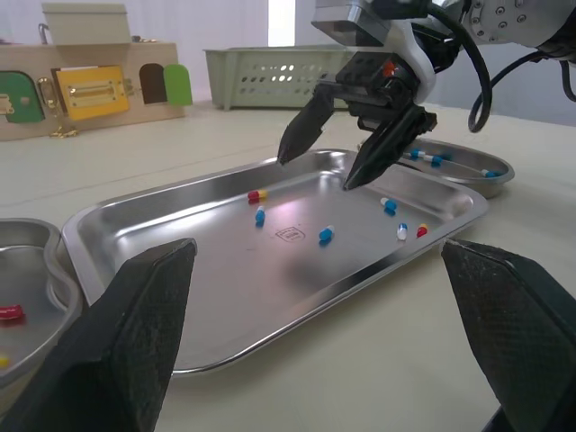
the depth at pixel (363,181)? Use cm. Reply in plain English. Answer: Pixel (363,181) appears at a camera distance of 24.1 cm.
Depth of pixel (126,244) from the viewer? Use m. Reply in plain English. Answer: Pixel (126,244) lies at roughly 0.275 m from the camera.
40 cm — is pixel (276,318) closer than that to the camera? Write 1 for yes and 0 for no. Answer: 1
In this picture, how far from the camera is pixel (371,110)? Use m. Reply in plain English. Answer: Pixel (371,110) lies at roughly 0.270 m from the camera.
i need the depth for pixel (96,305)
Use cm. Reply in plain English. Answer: The range from the camera to pixel (96,305) is 6.3 cm.
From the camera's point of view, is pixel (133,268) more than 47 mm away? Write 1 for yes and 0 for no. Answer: 1
